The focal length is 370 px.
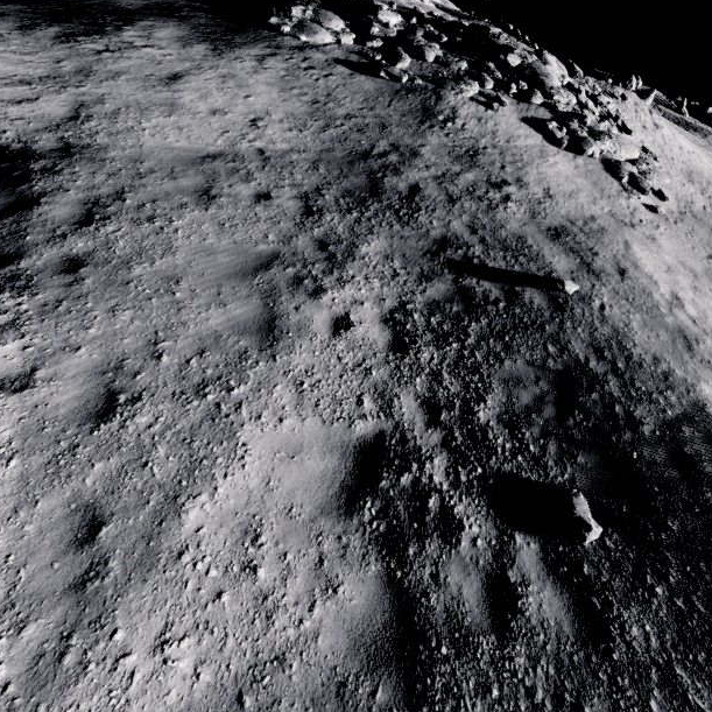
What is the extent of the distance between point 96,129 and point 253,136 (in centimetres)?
357

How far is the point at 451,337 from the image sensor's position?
6734mm

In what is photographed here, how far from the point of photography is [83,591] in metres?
3.11

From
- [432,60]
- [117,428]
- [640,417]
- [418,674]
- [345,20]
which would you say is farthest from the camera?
[345,20]

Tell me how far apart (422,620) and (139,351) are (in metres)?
4.49

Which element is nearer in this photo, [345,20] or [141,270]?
[141,270]

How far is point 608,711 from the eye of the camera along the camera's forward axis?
345 centimetres

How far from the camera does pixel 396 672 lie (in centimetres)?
329

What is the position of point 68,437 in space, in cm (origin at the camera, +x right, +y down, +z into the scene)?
(-299, 85, 393)

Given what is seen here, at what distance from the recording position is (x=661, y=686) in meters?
3.68

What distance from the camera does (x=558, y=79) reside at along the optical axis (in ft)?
55.6

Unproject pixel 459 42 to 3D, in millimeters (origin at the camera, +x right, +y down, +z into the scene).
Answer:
(4795, -14492, 16929)

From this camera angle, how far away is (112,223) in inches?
258

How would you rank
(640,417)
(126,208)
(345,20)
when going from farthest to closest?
(345,20), (126,208), (640,417)

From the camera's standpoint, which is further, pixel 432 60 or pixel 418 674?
pixel 432 60

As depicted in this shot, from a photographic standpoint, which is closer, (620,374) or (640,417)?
(640,417)

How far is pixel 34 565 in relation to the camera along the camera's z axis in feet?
10.4

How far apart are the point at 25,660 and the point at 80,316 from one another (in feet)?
12.5

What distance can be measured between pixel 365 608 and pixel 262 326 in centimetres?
379

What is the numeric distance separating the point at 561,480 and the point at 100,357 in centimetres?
641

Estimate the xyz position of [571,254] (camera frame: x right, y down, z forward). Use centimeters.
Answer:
(563, -265, 963)

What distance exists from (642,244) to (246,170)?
39.5 feet

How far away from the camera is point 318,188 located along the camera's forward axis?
9.07m
